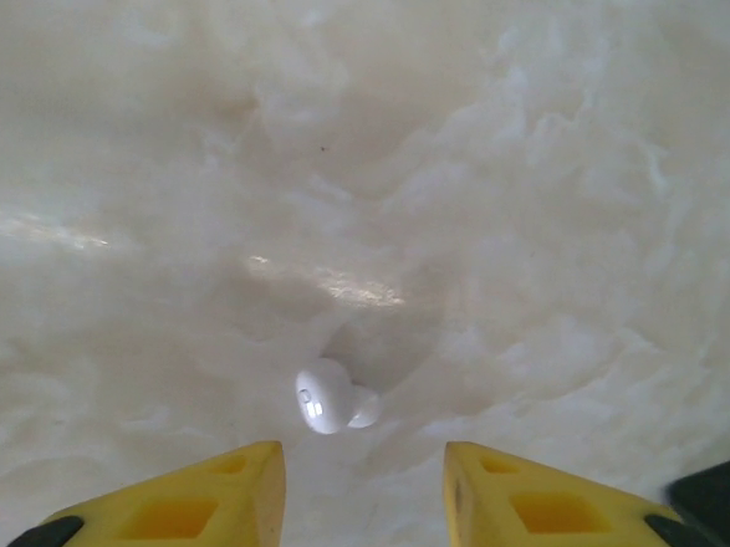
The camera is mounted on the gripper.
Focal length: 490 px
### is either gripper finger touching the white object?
No, neither yellow finger is touching it.

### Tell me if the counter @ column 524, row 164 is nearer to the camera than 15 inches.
Yes

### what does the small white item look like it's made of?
It looks like glossy white plastic.

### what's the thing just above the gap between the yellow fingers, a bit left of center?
a white wireless earbud

